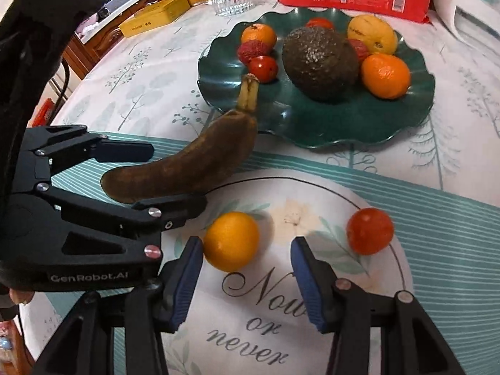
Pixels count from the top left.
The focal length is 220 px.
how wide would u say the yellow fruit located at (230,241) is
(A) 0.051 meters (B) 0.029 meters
B
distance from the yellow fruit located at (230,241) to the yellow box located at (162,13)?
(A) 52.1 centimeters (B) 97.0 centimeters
A
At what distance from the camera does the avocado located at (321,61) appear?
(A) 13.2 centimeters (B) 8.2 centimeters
A
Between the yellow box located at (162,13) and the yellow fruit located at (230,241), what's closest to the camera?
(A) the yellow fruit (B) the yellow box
A
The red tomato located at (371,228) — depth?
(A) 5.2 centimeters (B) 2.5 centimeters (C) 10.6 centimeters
C
